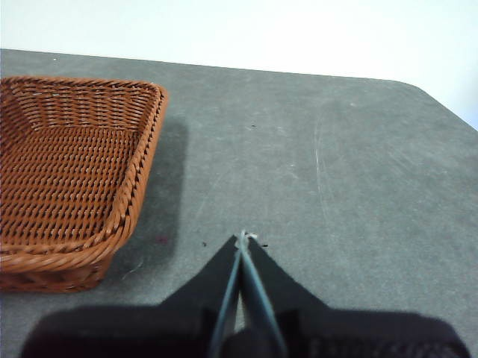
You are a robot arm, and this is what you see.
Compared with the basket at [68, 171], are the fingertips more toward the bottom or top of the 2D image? Bottom.
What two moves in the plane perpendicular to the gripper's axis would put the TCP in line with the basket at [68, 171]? Left: 177 millimetres, down: 45 millimetres.
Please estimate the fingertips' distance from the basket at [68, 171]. 273 millimetres.
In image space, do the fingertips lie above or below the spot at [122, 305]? Above.
